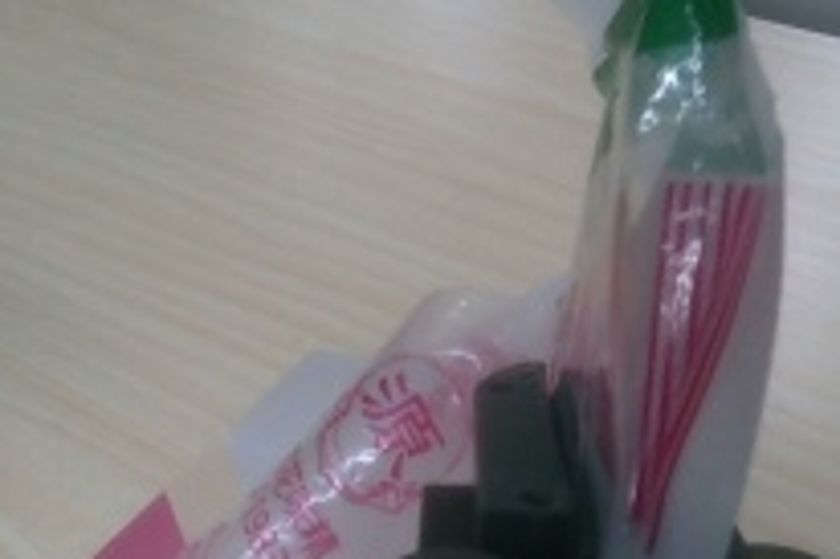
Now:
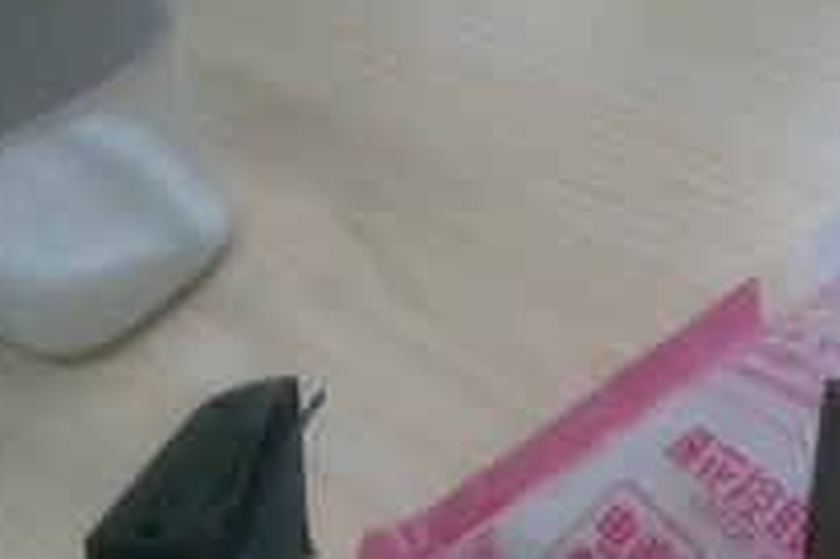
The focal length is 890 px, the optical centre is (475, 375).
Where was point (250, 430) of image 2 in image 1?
on the gripper
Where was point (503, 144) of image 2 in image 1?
[141, 289]
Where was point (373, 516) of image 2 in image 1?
out of view
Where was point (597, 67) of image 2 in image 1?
[264, 196]
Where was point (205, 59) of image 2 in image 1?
out of view
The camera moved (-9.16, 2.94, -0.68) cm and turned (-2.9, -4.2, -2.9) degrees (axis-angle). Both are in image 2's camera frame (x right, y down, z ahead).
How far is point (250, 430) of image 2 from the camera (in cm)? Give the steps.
Match in image 1: it moves with the camera, so can't triangulate
Depth by eye ~ 8.5 cm
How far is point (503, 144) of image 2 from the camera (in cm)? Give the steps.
Match in image 1: (141, 289)
Lens distortion: small
Without the rotation = (141, 289) rotated by (2.9, 4.2, 2.9) degrees = (217, 231)
Parallax in x = 217 - 503 = -286 px
Pixels from centre = 217 - 475 = -258 px
Depth = (focal length * move right - pixels from centre * move ahead) / parallax = (890 * (-9.16) - (-258) * (-0.68)) / (-286) = (-8152.4 - 175.44) / (-286) = -8327.84 / (-286) = 29.1 cm
